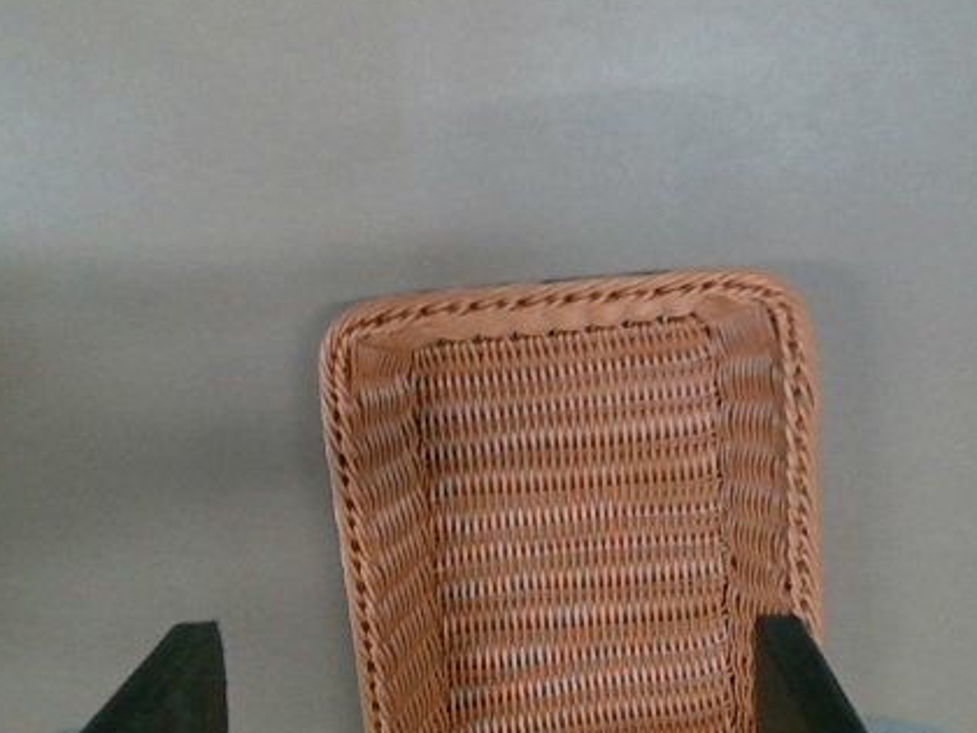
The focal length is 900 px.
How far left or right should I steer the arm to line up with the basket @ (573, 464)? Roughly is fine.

right 0.03 m

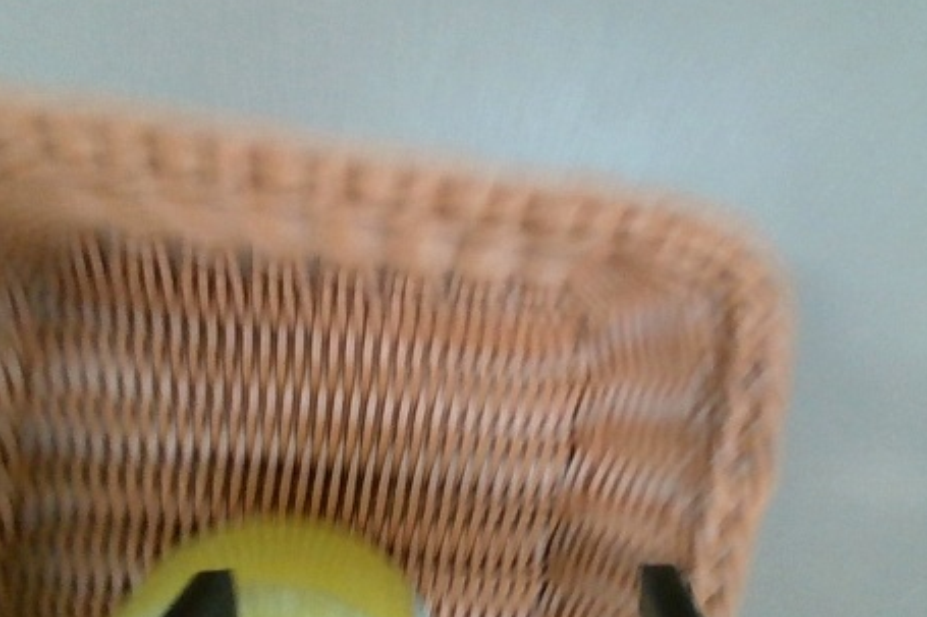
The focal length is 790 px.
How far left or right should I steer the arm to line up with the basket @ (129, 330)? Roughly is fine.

left 0.10 m

